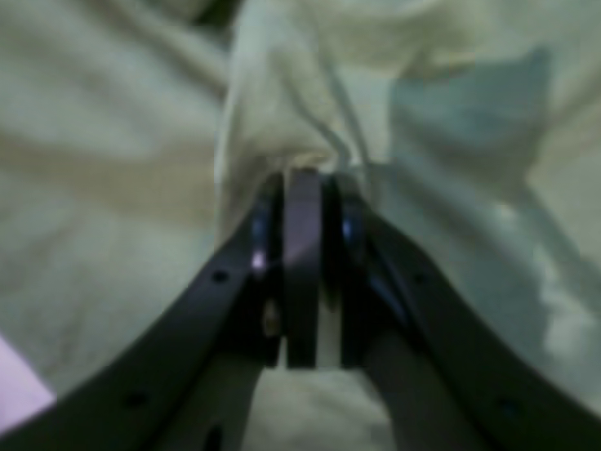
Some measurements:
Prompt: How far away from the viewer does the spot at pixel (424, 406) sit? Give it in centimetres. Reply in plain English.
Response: That's 6.8 centimetres.

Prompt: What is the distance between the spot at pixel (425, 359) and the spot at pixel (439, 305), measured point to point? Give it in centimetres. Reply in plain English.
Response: 1.1 centimetres or so.

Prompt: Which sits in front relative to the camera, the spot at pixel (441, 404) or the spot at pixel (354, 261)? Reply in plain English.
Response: I'd say the spot at pixel (441, 404).

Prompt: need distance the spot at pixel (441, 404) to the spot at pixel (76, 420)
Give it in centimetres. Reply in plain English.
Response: Somewhere around 4.8 centimetres.

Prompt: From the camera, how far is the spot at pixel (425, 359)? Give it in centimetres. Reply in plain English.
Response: The camera is 6.6 centimetres from the spot at pixel (425, 359).

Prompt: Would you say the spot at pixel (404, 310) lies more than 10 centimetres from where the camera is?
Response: no

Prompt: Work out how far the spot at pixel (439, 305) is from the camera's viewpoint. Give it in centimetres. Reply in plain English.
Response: The spot at pixel (439, 305) sits about 7.4 centimetres away.

